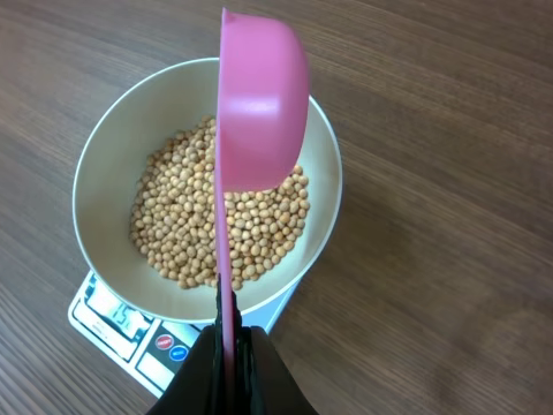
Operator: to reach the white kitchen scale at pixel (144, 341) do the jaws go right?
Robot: no
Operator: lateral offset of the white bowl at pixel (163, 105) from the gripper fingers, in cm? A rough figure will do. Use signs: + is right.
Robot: -5
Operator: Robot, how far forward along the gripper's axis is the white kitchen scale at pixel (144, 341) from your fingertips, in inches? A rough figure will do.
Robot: 6
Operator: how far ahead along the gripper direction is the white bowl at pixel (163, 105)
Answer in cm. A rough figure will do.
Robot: 21
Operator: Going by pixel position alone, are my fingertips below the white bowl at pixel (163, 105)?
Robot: yes
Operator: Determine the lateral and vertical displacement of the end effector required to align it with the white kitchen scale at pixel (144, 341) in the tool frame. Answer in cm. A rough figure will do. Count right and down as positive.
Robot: (-7, 15)
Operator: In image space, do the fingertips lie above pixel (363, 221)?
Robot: no
